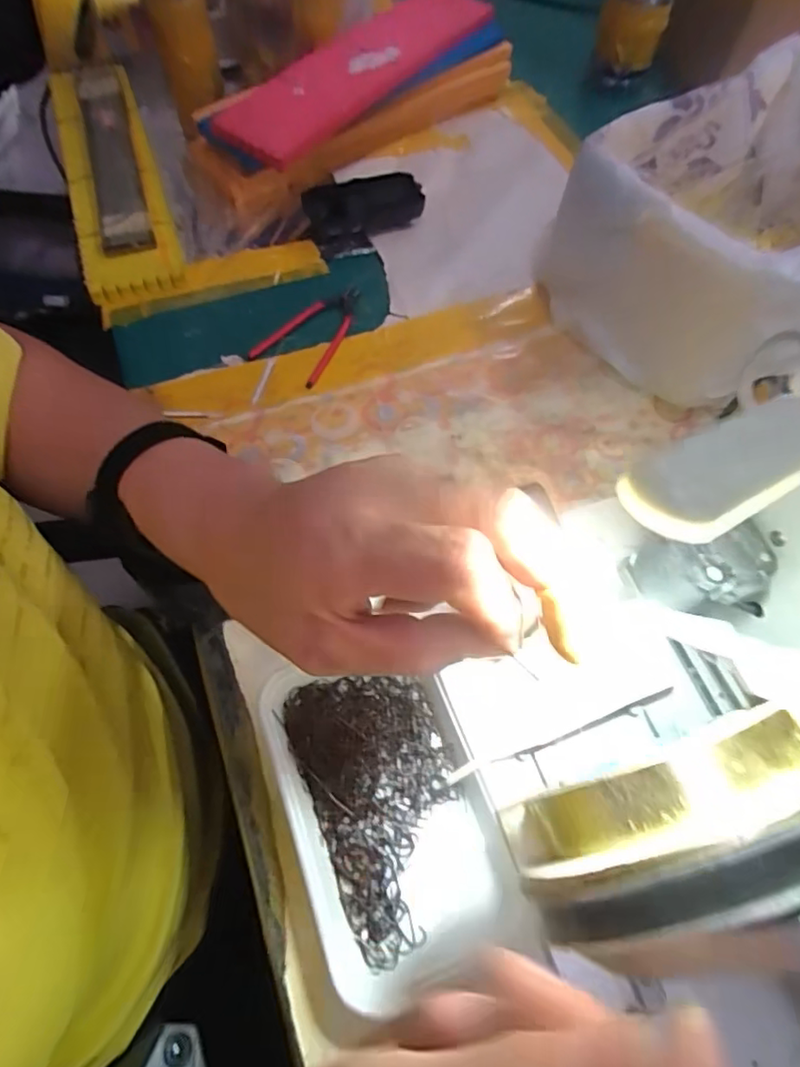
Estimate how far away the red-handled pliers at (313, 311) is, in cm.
48.8
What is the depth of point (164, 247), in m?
0.568
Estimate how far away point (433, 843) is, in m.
0.306
